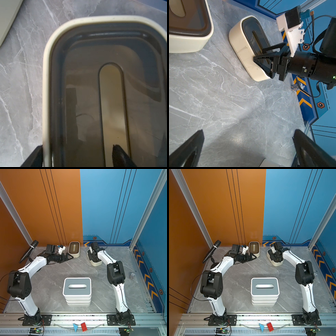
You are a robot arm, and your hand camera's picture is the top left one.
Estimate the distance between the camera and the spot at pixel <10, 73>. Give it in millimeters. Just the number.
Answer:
162
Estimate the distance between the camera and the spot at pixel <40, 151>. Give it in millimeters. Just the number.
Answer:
87
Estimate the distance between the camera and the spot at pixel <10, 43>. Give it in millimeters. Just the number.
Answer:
168
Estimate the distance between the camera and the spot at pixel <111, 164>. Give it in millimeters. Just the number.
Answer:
91
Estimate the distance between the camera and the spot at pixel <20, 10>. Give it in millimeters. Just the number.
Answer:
176
